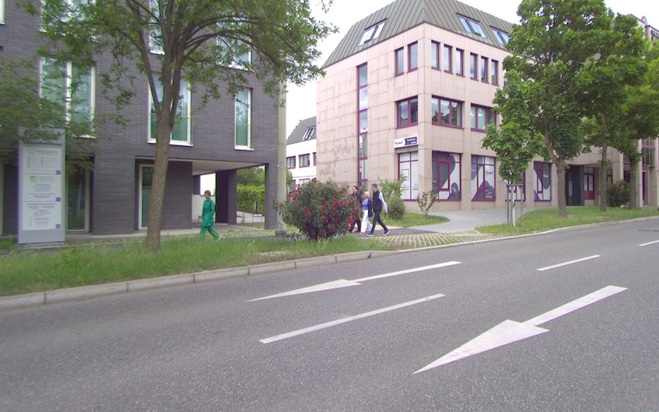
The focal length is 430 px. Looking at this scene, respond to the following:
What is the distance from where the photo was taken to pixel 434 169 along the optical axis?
26.6 m

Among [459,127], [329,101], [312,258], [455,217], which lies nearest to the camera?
[312,258]

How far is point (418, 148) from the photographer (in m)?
26.5

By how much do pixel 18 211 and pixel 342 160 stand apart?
23.5 metres

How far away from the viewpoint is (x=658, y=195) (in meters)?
37.9

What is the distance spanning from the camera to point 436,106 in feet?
99.1

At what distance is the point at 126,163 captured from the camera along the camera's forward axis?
54.0 feet

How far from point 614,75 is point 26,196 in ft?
71.4

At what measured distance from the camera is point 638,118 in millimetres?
27517

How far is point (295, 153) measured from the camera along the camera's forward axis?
199ft

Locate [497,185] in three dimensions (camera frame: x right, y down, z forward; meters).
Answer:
(11.78, -1.36, 30.03)

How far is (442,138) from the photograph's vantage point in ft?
87.2

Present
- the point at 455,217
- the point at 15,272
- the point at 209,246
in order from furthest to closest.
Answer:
the point at 455,217
the point at 209,246
the point at 15,272

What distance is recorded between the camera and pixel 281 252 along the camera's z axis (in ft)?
28.4

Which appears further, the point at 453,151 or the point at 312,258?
the point at 453,151

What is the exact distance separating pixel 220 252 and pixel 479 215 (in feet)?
57.7

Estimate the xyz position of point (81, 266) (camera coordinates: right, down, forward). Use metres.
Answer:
(-3.78, 0.89, 6.70)

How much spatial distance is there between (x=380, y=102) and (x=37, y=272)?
25.0m

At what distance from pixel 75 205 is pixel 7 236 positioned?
13.2 ft

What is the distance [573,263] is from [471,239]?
3694 millimetres

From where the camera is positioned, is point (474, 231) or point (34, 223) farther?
point (474, 231)

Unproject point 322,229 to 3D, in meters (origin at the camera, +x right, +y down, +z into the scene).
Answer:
(-0.18, 0.55, 10.80)
